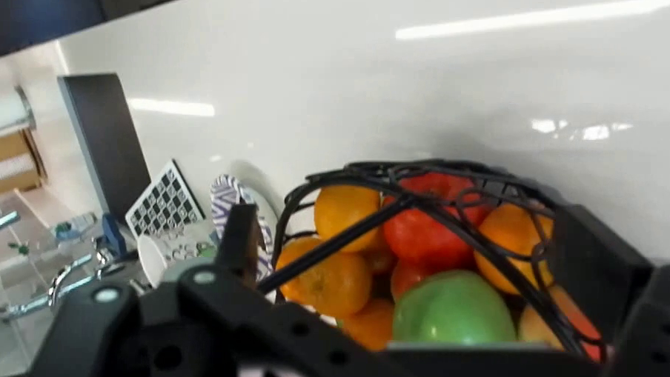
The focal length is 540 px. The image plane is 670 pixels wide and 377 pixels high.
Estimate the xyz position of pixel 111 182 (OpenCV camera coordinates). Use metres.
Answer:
(-0.573, -0.015, 1.357)

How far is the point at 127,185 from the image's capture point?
1.26 m

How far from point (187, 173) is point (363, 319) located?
53.5 centimetres

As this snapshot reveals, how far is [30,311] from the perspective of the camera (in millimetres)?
1351

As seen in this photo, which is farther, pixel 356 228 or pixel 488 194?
pixel 488 194

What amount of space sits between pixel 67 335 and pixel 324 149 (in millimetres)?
439

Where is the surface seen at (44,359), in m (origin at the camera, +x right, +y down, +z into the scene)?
(-0.048, 0.029, 0.089)

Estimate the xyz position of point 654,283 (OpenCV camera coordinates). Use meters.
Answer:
(0.067, 0.020, 0.120)

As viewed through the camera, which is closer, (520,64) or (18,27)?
(520,64)

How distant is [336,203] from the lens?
1.228ft

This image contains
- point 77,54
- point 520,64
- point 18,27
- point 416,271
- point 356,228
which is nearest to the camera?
point 356,228

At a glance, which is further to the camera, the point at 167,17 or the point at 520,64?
the point at 167,17

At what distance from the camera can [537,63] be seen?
324mm

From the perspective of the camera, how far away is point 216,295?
108 mm

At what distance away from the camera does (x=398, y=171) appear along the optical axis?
32.7cm

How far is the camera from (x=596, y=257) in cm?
14.1

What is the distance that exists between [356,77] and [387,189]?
0.551 ft

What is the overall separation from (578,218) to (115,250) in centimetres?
149.4

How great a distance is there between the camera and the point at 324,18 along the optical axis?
45.4 cm

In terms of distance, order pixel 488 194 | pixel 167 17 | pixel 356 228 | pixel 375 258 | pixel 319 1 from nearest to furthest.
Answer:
1. pixel 356 228
2. pixel 488 194
3. pixel 375 258
4. pixel 319 1
5. pixel 167 17

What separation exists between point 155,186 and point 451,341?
0.76m

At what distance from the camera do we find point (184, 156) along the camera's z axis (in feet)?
2.74

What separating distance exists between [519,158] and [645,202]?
2.99 inches
